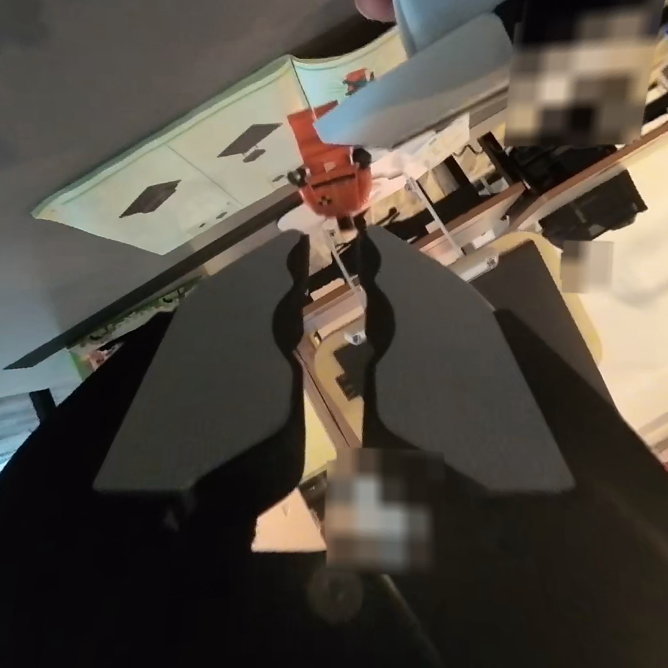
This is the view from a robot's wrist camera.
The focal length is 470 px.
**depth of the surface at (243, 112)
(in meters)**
Depth: 0.305 m.

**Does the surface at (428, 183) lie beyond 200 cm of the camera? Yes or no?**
Yes

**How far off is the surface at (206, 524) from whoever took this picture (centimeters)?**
I'd say 6.4 cm.

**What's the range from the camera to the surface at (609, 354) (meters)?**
That's 4.449 m.

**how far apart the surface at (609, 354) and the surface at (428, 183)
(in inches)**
Approximately 96.1 in.

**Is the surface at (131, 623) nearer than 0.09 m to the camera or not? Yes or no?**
Yes

